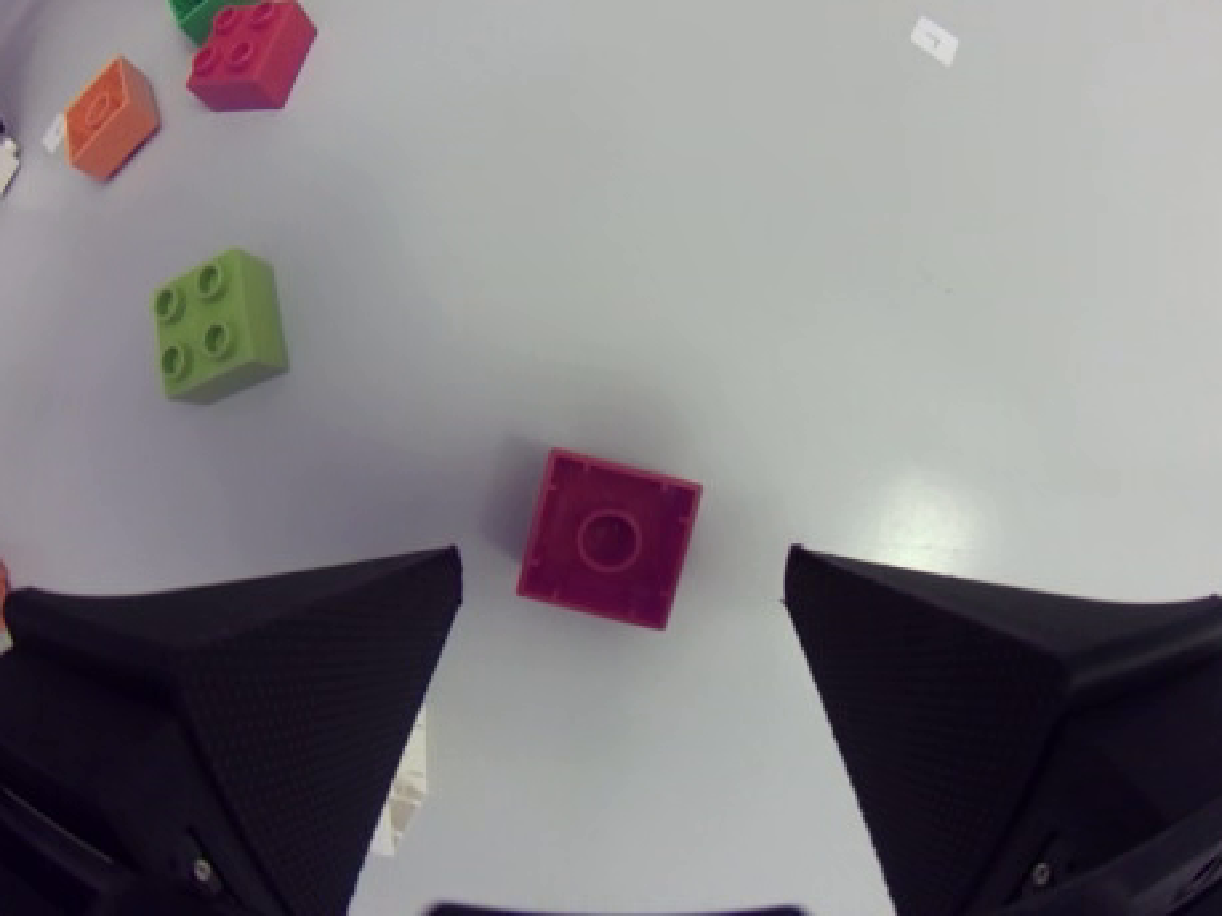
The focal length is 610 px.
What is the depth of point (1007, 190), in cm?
15.1
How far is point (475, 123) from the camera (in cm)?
14.9
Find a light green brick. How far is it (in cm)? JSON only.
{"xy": [219, 323], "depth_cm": 12.3}
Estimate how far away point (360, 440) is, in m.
0.143
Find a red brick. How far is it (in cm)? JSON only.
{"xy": [611, 531], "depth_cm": 12.5}
